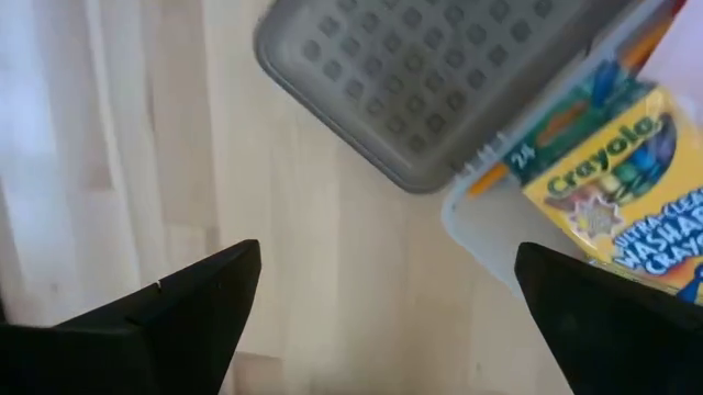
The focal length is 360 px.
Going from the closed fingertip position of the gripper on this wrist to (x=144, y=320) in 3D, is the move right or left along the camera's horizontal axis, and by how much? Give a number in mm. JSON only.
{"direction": "left", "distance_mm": 46}

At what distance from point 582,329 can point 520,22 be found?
0.18 m

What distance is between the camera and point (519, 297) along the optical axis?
0.772 ft

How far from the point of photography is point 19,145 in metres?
0.30

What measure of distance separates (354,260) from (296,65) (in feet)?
0.46

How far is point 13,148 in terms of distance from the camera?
297mm

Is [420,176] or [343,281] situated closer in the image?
[420,176]

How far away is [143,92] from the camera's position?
26.2 centimetres

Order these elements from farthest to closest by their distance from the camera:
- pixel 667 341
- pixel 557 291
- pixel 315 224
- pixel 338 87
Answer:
pixel 315 224 > pixel 338 87 > pixel 557 291 > pixel 667 341

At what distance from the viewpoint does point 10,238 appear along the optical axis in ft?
1.04

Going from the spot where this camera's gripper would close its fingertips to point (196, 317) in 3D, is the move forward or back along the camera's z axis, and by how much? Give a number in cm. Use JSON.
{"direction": "back", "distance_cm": 3.6}

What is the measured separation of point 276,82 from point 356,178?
84 mm

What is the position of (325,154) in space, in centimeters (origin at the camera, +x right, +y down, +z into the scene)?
(-2.0, -3.2, 24.3)

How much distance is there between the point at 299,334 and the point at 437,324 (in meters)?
0.11

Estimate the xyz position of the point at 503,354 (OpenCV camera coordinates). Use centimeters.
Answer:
(10.3, 10.7, 24.5)

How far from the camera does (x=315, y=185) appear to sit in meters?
0.25

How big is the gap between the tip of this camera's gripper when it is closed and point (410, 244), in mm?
137

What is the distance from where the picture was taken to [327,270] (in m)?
0.26

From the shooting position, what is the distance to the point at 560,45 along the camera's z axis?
0.20m

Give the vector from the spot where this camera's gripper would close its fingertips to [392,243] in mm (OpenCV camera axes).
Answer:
(16, 10, 136)

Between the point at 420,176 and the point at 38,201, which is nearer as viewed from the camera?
the point at 420,176

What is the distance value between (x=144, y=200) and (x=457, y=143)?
0.24 m

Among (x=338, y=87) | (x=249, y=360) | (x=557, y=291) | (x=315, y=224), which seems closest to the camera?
(x=557, y=291)

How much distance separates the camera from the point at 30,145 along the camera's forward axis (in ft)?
0.96

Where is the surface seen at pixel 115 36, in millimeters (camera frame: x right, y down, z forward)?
(-175, -120, 258)

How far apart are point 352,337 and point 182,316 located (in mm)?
215
